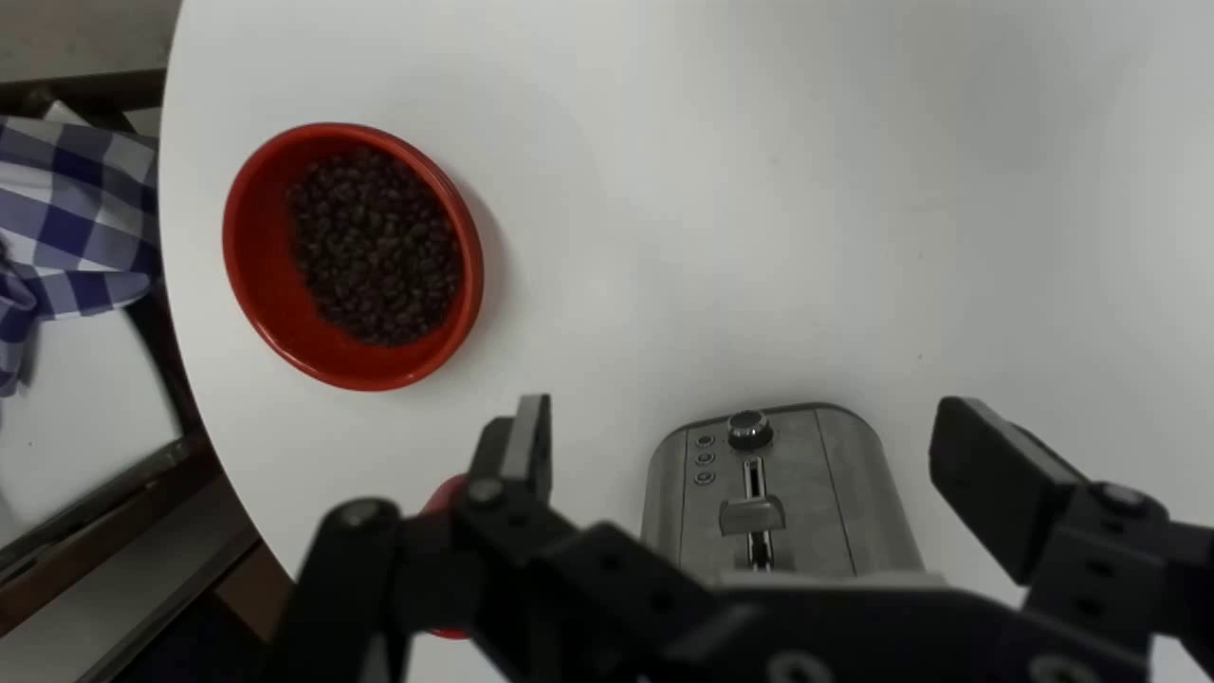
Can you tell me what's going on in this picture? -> A black gripper hovers over a white table holding a silver toaster, a red bowl of small dark beans and another red item partly hidden behind the gripper.
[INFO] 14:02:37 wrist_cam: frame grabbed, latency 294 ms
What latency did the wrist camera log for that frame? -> 294 ms
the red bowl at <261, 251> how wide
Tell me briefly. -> It's about 166 millimeters across.
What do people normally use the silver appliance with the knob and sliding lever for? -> Toasting bread
